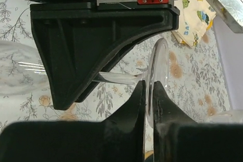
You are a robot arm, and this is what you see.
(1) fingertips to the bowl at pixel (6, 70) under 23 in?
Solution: yes
